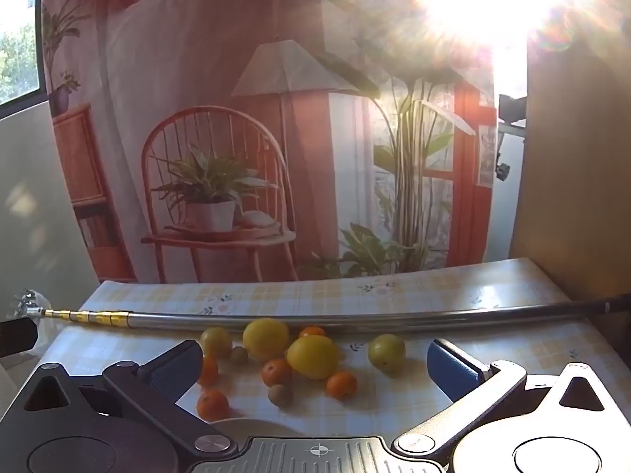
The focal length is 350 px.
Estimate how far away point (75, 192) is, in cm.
88.8
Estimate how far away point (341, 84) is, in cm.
68.6
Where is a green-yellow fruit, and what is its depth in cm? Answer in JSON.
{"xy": [386, 352], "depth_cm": 40.1}
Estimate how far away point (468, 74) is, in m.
0.63
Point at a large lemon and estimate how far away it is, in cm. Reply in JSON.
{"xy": [312, 356], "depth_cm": 39.7}
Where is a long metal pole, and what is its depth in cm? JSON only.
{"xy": [331, 319], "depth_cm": 47.9}
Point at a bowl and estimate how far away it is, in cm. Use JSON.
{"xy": [247, 424], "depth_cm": 33.5}
